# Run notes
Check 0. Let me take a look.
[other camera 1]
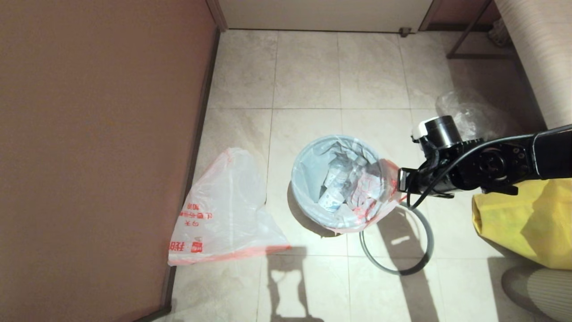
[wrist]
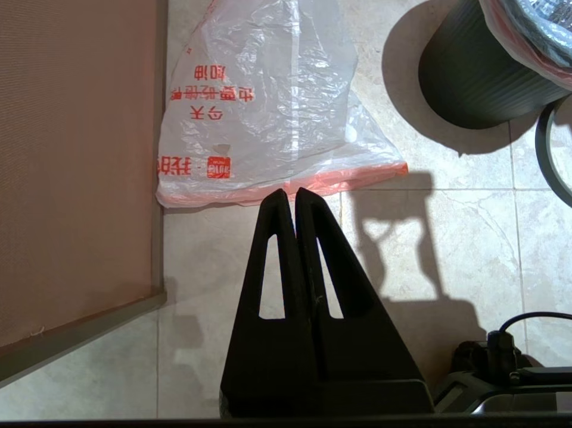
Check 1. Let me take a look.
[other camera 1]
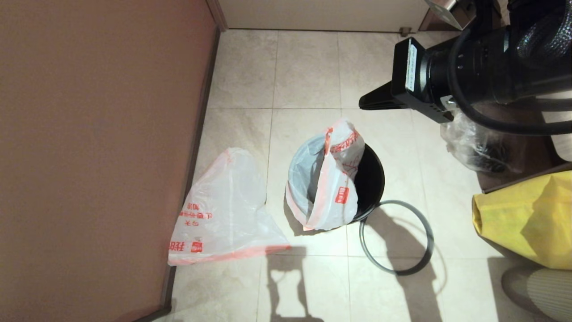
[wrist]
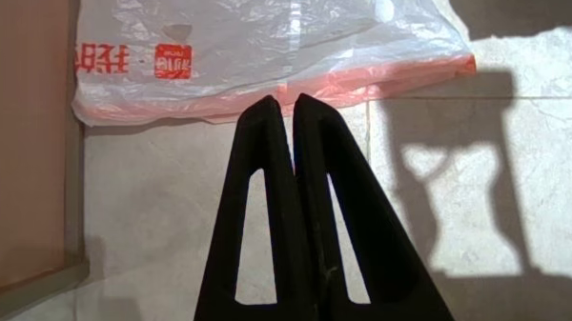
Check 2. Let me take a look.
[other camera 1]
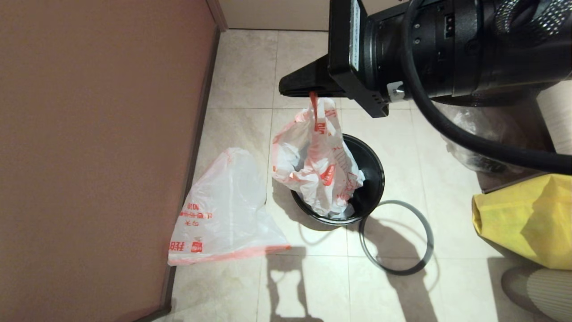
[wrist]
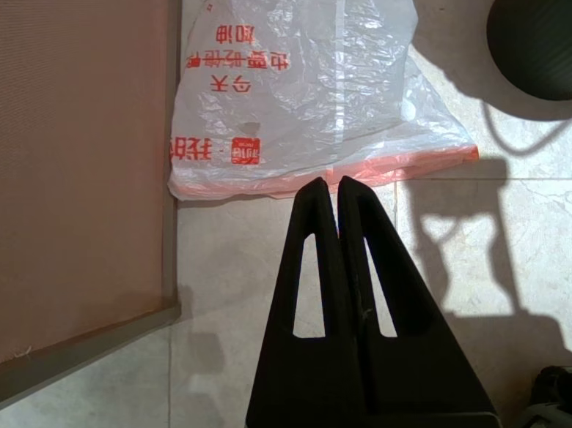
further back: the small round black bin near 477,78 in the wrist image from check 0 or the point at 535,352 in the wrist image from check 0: the point at 535,352 in the wrist image from check 0
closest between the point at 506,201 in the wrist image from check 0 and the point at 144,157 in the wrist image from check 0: the point at 144,157 in the wrist image from check 0
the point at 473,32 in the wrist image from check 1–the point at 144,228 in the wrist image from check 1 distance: 16 in
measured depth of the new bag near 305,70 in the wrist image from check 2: 22 in
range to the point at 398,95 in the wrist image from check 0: 28 in
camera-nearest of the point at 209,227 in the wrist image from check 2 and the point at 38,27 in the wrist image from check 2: the point at 38,27 in the wrist image from check 2
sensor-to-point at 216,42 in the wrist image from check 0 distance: 22 in
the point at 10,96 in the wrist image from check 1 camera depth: 17 in
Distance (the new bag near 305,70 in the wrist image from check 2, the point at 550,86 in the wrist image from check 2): 13 in
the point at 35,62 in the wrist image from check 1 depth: 20 in
